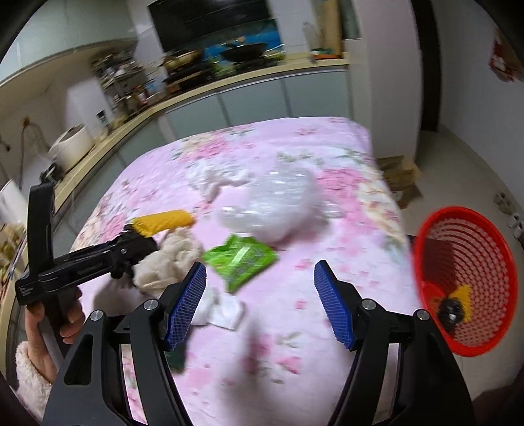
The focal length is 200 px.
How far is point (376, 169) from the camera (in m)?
0.26
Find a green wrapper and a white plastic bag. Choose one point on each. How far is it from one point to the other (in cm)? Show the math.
Green wrapper: at (237, 261), depth ≈ 18.6 cm
White plastic bag: at (286, 202), depth ≈ 17.4 cm
Offset across the image ≈ 7.0 cm
Depth offset = 18.6 - 17.4 = 1.2 cm
Distance = sqrt(offset across the image^2 + depth offset^2) = sqrt(7.0^2 + 1.2^2) = 7.1 cm
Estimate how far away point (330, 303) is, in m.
0.09
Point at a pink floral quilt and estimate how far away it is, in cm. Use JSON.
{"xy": [282, 369], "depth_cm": 12.5}
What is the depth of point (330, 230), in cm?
20.7
